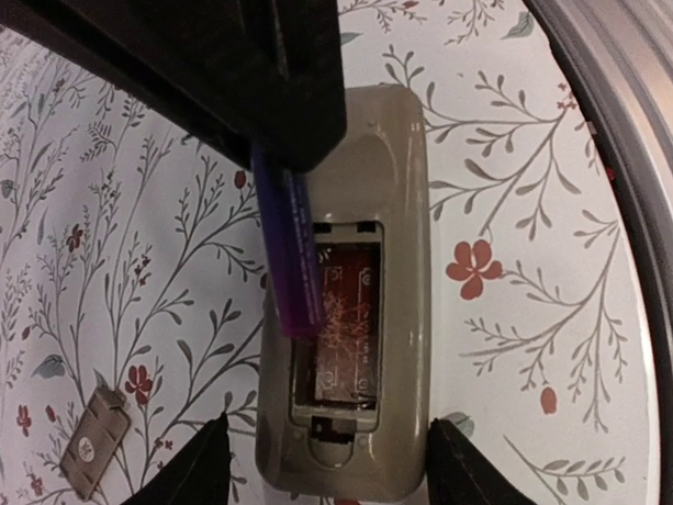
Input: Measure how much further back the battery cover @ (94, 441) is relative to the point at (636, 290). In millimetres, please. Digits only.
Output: 24
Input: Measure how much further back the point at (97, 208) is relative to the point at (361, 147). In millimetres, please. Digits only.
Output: 56
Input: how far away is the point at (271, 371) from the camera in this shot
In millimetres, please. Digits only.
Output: 98
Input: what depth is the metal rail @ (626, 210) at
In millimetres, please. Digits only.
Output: 115
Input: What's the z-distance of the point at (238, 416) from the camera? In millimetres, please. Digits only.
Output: 116
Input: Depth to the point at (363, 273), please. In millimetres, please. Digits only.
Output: 100
